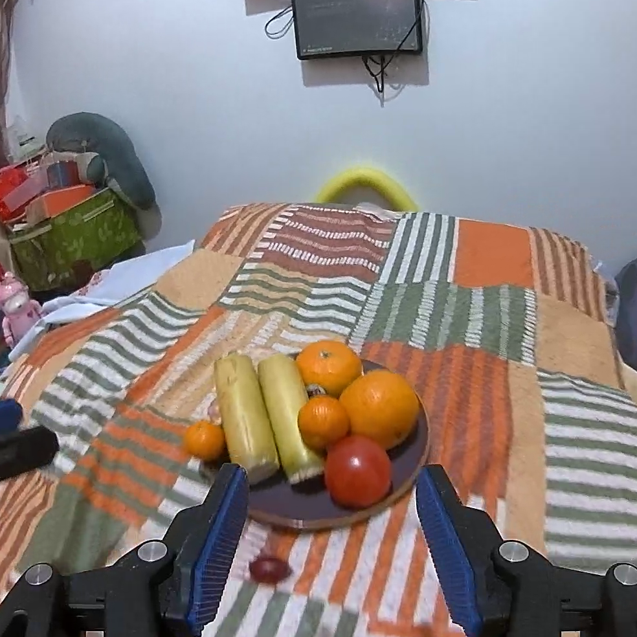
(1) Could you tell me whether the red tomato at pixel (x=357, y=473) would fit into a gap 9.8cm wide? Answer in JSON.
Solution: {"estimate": true}
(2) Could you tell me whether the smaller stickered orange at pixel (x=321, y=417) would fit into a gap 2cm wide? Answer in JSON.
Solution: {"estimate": false}
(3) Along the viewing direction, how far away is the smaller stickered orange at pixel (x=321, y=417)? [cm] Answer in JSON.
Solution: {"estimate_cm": 27.4}
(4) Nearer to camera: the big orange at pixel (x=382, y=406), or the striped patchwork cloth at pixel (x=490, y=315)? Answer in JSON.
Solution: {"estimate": "big orange"}
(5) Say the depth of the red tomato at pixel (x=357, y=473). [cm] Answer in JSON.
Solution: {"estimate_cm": 26.2}
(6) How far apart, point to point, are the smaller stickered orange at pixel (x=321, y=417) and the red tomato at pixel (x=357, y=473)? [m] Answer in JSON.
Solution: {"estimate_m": 0.045}
